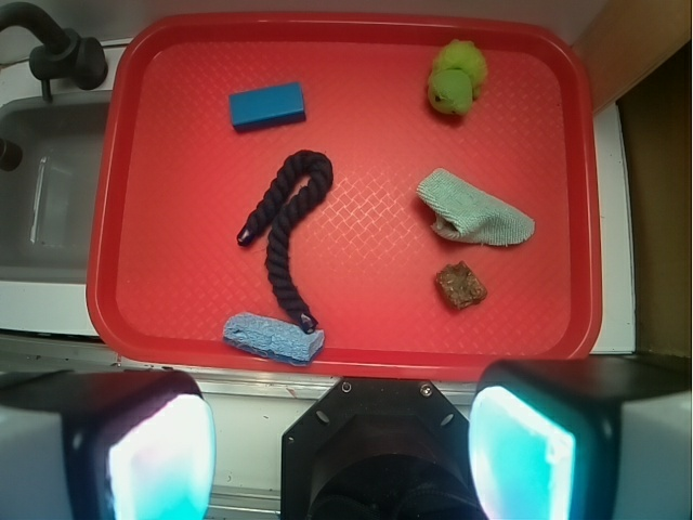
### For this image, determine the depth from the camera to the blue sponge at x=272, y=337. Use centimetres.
It's roughly 26.4 centimeters from the lens.

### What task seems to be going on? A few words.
Picking up or sorting small objects

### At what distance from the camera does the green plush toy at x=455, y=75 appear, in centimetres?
27.2 centimeters from the camera.

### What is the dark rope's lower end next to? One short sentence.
The rope's lower end is next to a light blue, sponge-like roll.

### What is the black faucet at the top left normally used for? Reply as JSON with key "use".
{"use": "dispensing water"}

